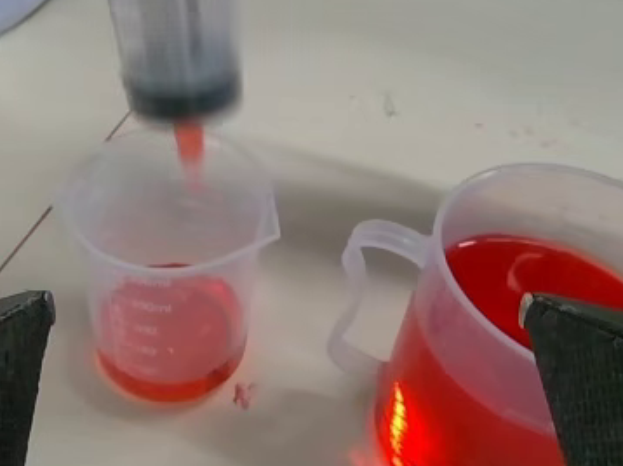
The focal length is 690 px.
1. Any idea how wide the little red liquid near 171,332 is (millimetres)?
59 mm.
